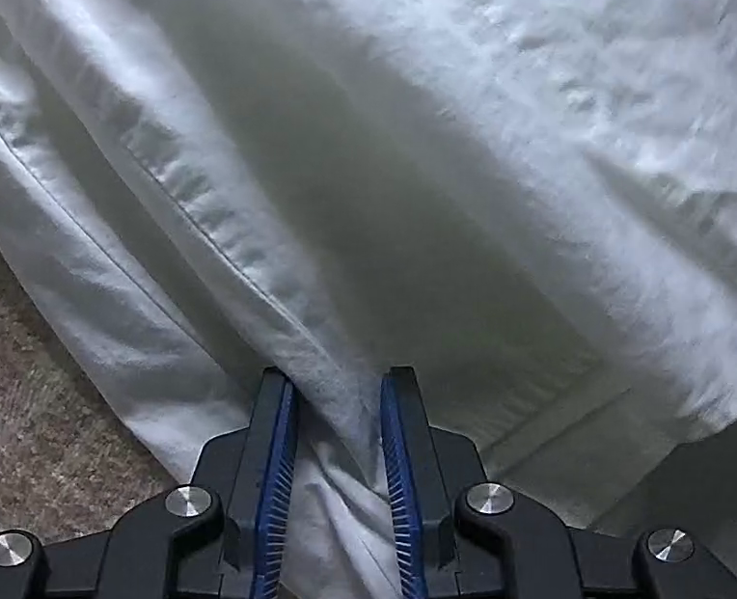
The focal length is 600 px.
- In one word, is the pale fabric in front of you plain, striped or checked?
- Plain
- For the log: distance between the spot at (336, 100) and the spot at (310, 40)? Reply in plain English.
- Measured in 3D, the distance from the spot at (336, 100) to the spot at (310, 40) is 0.6 inches.
- How far away does the spot at (313, 10) sit from the point where this was shot? Reply in plain English.
- The depth of the spot at (313, 10) is 4.8 inches.
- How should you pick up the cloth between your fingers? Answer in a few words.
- Pinch a fold and lift gently
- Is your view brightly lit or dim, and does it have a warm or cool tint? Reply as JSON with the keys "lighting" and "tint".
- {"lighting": "dim", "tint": "cool"}
- What distance is the spot at (438, 40) from the camera at? Reply in plain English.
- The distance from the camera to the spot at (438, 40) is 5.1 inches.
